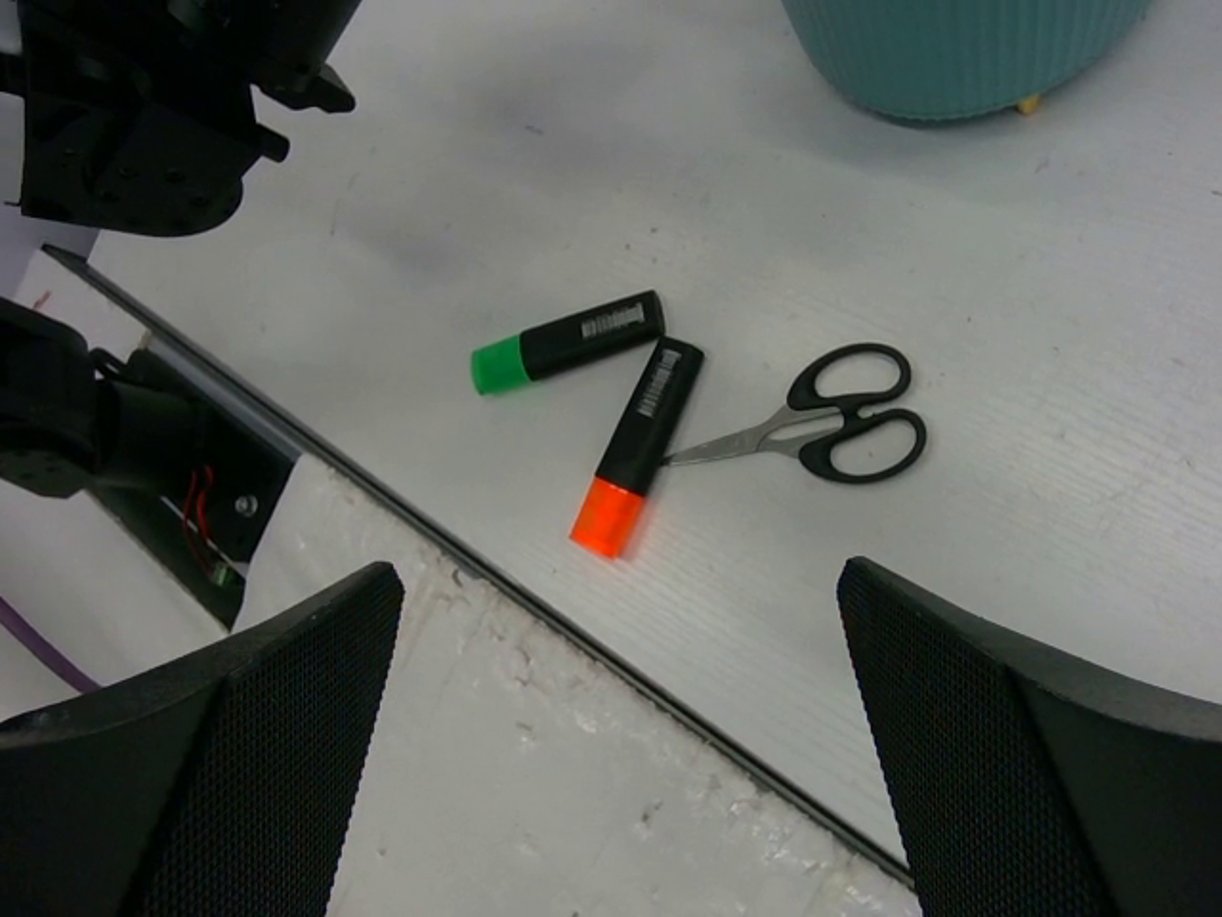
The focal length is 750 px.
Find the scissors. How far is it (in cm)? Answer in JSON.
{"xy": [808, 402], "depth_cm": 31.8}
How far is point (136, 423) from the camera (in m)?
0.442
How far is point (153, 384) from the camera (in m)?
0.519
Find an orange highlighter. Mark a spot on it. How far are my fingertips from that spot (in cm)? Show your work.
Where the fingertips would meet: pixel (618, 560), depth ≈ 14.9 cm
Orange highlighter: pixel (638, 447), depth ≈ 34.2 cm
Forward = object depth - fingertip depth = 34.2 - 14.9 = 19.3 cm
Right of the fingertips ≈ 0.7 cm
Down from the fingertips ≈ -2.8 cm
Straight-line distance = √(forward² + right² + down²) = √(19.3² + 0.7² + (-2.8)²) = 19.5 cm
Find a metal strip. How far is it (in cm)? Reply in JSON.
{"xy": [176, 342], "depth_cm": 53.3}
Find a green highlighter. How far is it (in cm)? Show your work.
Position in the image: (569, 342)
Edge pixels: (559, 320), (575, 367)
Span in pixels = √((575 - 559)² + (367 - 320)²) = 50 px
Actual span ≈ 2.5 cm
Distance from the camera = focal length · actual span / span in pixels = 750 · 2.5 / 50 = 37.5 cm
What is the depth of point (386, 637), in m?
0.140
